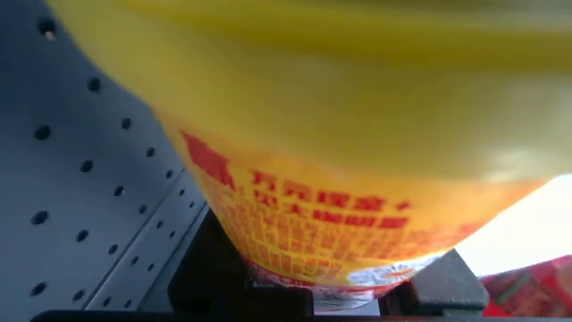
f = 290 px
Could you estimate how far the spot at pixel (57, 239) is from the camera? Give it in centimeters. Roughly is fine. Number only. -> 12
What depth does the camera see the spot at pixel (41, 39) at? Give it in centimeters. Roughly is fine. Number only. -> 9
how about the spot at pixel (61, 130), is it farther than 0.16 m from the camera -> no
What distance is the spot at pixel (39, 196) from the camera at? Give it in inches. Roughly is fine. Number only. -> 4
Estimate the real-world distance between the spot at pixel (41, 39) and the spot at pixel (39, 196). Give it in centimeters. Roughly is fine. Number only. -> 5
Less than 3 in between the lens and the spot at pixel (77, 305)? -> no
